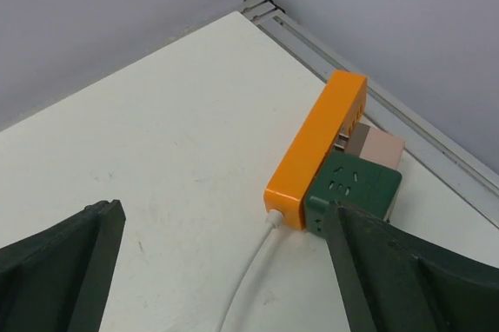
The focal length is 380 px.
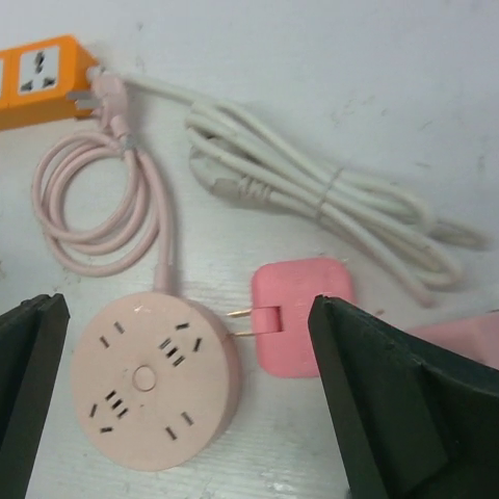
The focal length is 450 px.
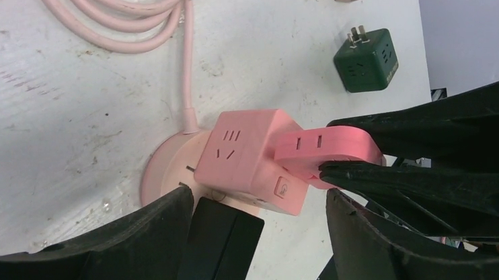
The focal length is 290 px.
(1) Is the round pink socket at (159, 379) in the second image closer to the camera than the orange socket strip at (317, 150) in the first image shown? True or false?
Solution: True.
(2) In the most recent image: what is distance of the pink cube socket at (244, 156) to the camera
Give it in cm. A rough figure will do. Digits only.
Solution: 18
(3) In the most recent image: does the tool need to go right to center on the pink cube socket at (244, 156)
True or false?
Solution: False.
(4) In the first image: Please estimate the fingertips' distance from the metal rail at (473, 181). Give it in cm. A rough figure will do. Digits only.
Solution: 28
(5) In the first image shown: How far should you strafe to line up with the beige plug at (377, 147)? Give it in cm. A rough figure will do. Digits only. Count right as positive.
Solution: 12
